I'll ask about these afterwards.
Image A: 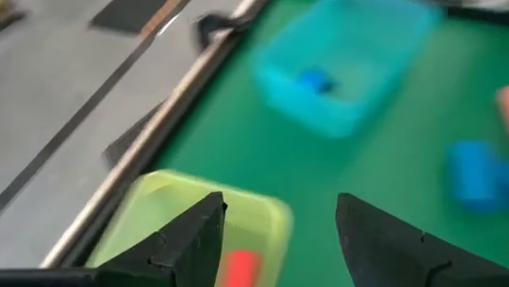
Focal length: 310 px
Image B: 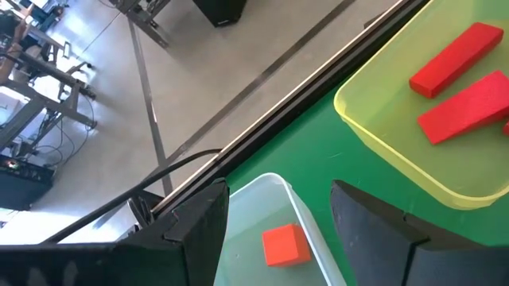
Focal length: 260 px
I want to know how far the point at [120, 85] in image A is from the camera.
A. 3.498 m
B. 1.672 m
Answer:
B. 1.672 m
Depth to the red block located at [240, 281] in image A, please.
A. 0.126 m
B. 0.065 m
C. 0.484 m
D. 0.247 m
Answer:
D. 0.247 m
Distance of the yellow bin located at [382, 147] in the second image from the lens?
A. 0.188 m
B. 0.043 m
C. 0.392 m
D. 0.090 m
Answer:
A. 0.188 m
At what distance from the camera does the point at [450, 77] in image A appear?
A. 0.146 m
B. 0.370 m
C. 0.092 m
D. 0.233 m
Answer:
B. 0.370 m
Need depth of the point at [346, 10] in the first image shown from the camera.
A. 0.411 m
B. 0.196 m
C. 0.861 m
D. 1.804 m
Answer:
A. 0.411 m
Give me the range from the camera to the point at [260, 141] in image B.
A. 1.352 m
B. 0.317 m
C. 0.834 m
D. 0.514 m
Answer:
B. 0.317 m
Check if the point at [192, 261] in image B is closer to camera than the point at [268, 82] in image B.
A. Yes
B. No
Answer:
A. Yes
